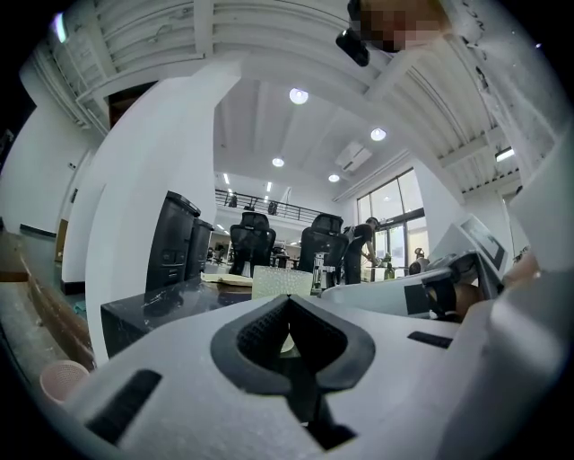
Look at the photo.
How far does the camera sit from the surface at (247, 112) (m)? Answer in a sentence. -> The estimated depth of the surface at (247, 112) from the camera is 3.73 meters.
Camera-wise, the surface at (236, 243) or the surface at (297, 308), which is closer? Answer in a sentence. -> Between the surface at (297, 308) and the surface at (236, 243), the nearer to the camera turns out to be the surface at (297, 308).
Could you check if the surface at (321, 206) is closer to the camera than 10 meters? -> yep
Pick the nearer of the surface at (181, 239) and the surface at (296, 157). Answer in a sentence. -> Of the surface at (181, 239) and the surface at (296, 157), the lower depth value goes to the surface at (181, 239).
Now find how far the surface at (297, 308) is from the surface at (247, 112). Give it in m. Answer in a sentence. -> The Euclidean distance from the surface at (247, 112) to the surface at (297, 308) measures 5.64 meters.
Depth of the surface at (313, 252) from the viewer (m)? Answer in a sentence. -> From where the picture was taken, the surface at (313, 252) is about 1.12 meters away.
